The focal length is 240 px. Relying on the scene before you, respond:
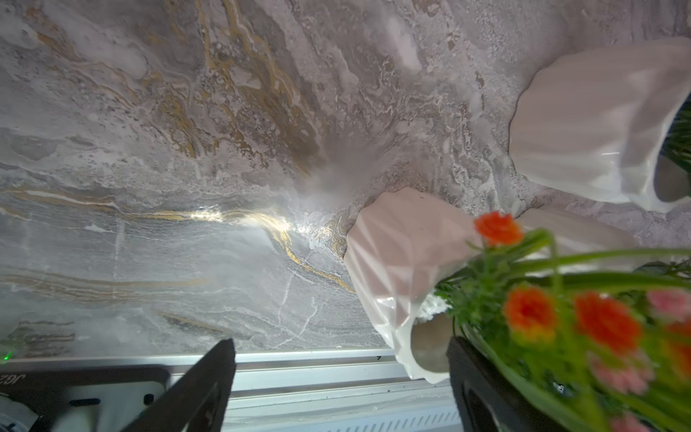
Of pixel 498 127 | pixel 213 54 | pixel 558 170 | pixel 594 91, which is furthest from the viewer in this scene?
pixel 498 127

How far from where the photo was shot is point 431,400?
0.965 ft

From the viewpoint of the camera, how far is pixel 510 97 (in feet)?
0.600

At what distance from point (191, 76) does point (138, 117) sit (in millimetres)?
33

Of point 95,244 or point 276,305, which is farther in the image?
point 276,305

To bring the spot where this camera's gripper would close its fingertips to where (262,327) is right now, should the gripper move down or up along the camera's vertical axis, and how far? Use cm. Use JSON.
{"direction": "down", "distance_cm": 3.4}

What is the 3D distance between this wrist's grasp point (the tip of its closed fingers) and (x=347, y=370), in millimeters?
168

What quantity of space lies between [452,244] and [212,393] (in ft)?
0.367

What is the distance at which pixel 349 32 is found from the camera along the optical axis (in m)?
0.138

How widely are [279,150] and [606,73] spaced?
200 mm

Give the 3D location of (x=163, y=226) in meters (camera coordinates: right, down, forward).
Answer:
(-0.107, 0.008, 0.145)

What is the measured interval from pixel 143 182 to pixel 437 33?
192 mm

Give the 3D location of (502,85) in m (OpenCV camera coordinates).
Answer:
(0.117, -0.087, 0.177)

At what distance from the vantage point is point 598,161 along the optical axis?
0.476ft

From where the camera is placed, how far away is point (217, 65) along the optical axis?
0.412 ft

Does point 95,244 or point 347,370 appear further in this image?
point 347,370

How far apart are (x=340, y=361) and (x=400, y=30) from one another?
250 millimetres

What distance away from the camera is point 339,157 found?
0.527 ft

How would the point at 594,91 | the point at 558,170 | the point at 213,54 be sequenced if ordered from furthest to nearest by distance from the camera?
1. the point at 558,170
2. the point at 594,91
3. the point at 213,54

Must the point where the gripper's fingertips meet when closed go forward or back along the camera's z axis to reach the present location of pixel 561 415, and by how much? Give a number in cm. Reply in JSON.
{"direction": "back", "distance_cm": 4.0}

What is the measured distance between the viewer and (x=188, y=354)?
179mm

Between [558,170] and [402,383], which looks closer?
[558,170]

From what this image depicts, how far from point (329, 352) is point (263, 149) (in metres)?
0.174

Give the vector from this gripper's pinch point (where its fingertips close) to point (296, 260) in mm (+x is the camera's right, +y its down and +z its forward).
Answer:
(-34, -18, 82)

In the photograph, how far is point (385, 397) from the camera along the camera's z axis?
0.874 feet

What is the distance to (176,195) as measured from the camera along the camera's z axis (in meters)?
0.141

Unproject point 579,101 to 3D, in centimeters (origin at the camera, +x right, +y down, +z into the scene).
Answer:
(14.7, -6.4, 15.0)
